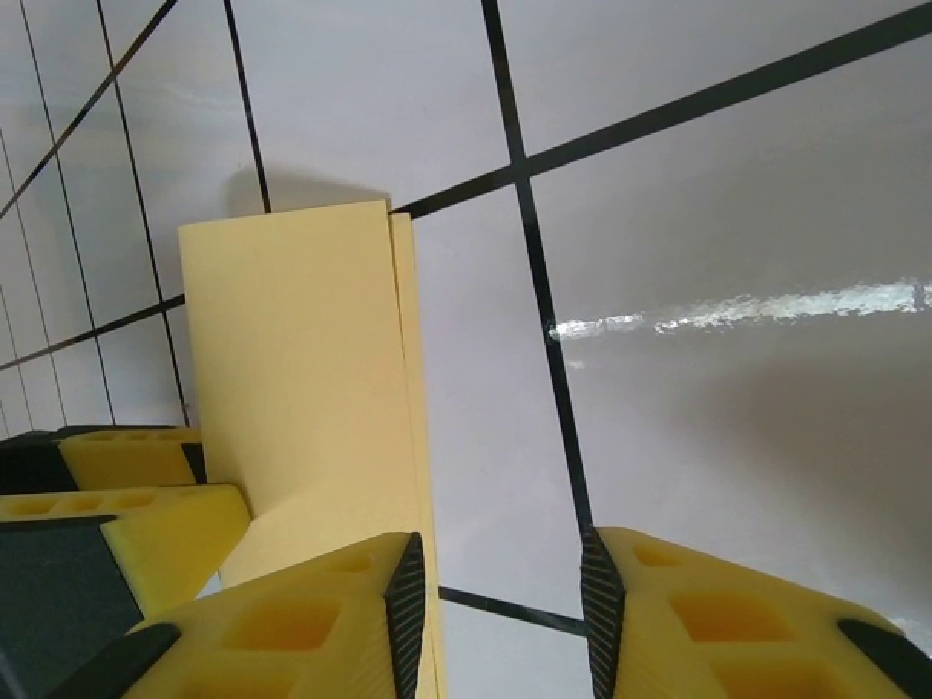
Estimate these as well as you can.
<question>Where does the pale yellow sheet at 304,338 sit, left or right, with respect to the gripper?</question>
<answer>I'd say left.</answer>
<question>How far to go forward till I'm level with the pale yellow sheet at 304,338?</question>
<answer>Roughly 3.5 in.</answer>
